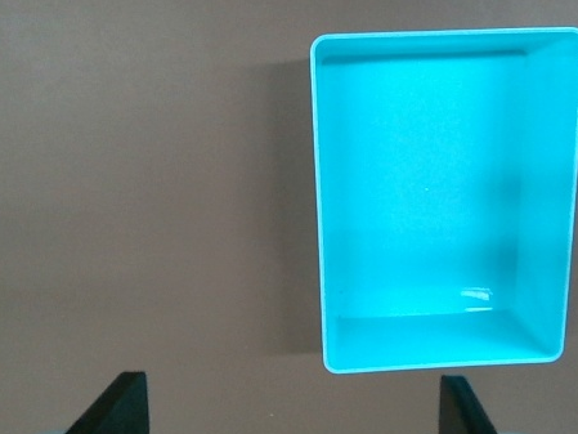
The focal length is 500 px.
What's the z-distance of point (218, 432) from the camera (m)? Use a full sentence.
The range from the camera to point (218, 432) is 0.621 m.
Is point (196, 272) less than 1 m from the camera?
yes
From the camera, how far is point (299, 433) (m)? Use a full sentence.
The depth of point (299, 433) is 0.617 m.
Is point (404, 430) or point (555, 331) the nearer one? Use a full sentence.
Of point (555, 331) and point (404, 430), the one nearer the lens is point (555, 331).
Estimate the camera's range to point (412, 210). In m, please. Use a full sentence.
The camera is separated from point (412, 210) by 0.541 m.
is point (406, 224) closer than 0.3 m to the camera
no
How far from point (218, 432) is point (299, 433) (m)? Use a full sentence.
From point (299, 433) to point (218, 432) it is 0.099 m.
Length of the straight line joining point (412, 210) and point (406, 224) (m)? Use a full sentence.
The 3D distance between point (412, 210) and point (406, 224) comes to 0.017 m.
